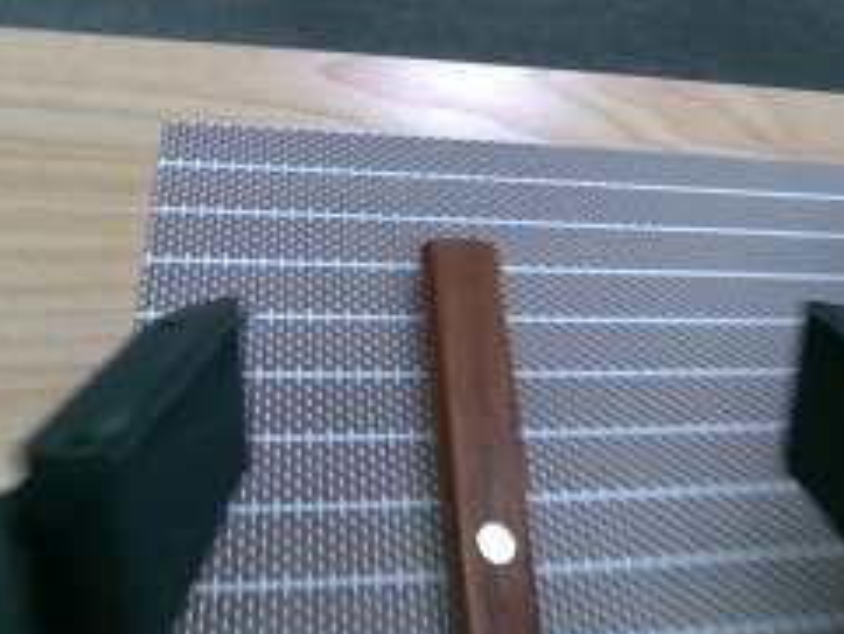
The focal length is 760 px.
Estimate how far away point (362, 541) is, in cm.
13.2
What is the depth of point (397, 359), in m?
0.152
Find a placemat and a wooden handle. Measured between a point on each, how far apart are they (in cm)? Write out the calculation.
Placemat: at (723, 621), depth ≈ 13.5 cm
Wooden handle: at (485, 478), depth ≈ 13.2 cm
Gap across the image ≈ 5.0 cm
Depth gap = 13.5 − 13.2 = 0.3 cm
Straight-line distance = √(gap across the image² + depth gap²) = √(5.0² + 0.3²) = 5.0 cm
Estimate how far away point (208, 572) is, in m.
0.125
